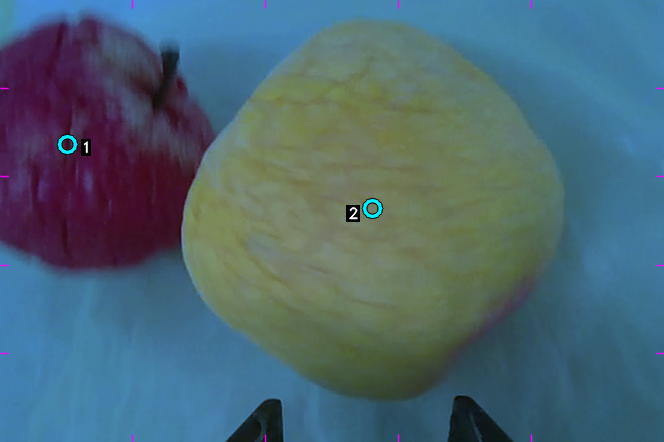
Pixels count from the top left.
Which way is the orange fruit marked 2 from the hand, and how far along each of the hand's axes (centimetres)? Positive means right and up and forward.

0.0, 4.2, 0.4

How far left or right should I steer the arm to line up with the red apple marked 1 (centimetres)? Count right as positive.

-6.6

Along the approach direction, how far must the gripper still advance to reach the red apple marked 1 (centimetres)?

3.7

